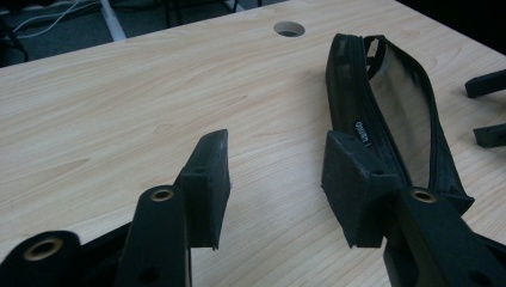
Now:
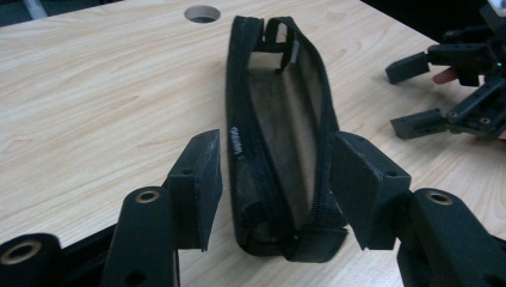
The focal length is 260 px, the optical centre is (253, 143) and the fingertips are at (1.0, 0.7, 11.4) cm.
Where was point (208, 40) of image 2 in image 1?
[298, 51]
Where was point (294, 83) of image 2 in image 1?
[380, 90]
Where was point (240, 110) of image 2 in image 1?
[361, 107]
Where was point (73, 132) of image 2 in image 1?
[201, 121]
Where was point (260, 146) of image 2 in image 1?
[386, 136]
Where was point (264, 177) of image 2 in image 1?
[391, 160]
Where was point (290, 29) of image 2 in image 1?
[382, 45]
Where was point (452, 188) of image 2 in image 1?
out of view
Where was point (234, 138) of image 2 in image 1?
[360, 130]
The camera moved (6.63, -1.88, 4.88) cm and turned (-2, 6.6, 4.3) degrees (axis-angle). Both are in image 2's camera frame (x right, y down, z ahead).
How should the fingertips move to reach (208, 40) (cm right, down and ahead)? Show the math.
Match in image 1: (298, 51)
Lens distortion: small
Corrected for the turn = (298, 51) rotated by (2, -6.6, -4.3) degrees = (261, 40)
Parallax in x = 261 − 208 = 53 px
Pixels from centre = 261 − 253 = 8 px
Depth = (focal length × move right − pixels from centre × move ahead) ÷ parallax = (260 × 6.63 − 8 × 4.88) ÷ 53 = (1723.8 − 39.04) ÷ 53 = 1684.76 ÷ 53 = 31.8 cm
Right of the camera = (x − centre x) × depth ÷ focal length = (208 − 253) × 31.8 ÷ 260 = -5.5 cm
Down from the camera = (y − centre y) × depth ÷ focal length = (40 − 143) × 31.8 ÷ 260 = -12.6 cm
From the fingertips = (right, down, depth) − fingertips = (-5.5, -12.6, 31.8) − (1.0, 0.7, 11.4) = (-6.5, -13.3, 20.4) cm
Between the fingers? no
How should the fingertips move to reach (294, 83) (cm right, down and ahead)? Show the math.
Match in image 1: (380, 90)
Lens distortion: small
Corrected for the turn = (380, 90) rotated by (2, -6.6, -4.3) degrees = (341, 75)
Parallax in x = 341 − 294 = 47 px
Pixels from centre = 341 − 253 = 88 px
Depth = (focal length × move right − pixels from centre × move ahead) ÷ parallax = (260 × 6.63 − 88 × 4.88) ÷ 47 = (1723.8 − 429.44) ÷ 47 = 1294.36 ÷ 47 = 27.5 cm
Right of the camera = (x − centre x) × depth ÷ focal length = (294 − 253) × 27.5 ÷ 260 = 4.3 cm
Down from the camera = (y − centre y) × depth ÷ focal length = (83 − 143) × 27.5 ÷ 260 = -6.3 cm
From the fingertips = (right, down, depth) − fingertips = (4.3, -6.3, 27.5) − (1.0, 0.7, 11.4) = (3.3, -7.0, 16.1) cm
Between the fingers? no
